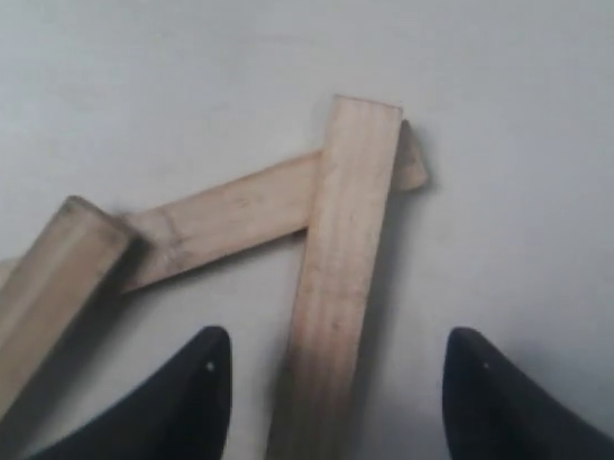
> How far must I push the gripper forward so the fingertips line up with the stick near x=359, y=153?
32 mm.
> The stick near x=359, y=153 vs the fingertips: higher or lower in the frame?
Higher.
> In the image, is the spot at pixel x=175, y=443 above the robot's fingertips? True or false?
False.
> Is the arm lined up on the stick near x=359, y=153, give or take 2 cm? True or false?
False.
